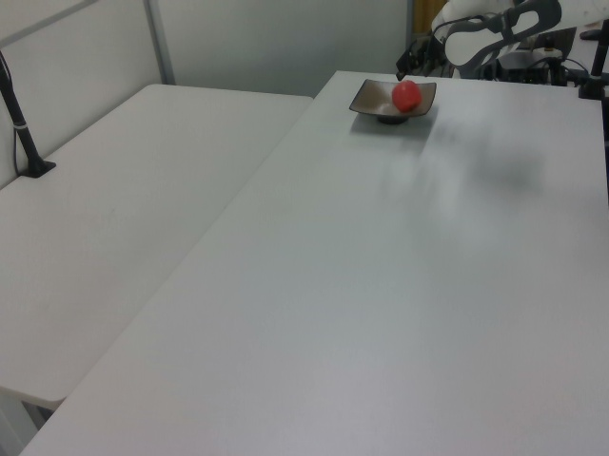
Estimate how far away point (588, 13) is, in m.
1.016
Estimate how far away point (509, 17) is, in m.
1.084
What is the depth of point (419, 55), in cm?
139.1
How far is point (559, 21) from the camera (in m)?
1.038
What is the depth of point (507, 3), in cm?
119.5
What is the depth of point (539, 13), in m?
1.043
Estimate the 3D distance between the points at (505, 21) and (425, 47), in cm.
29.5
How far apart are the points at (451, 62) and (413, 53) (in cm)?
19.7
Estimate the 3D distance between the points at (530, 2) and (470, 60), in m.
0.161
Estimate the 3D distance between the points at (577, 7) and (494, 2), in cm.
21.1
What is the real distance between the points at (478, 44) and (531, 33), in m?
0.108
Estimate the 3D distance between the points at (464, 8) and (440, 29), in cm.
8.7
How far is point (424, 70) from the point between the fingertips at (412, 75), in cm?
4.0
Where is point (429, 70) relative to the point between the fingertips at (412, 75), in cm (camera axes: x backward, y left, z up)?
0.5, -4.3, 1.1
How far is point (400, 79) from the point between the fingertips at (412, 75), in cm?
4.7
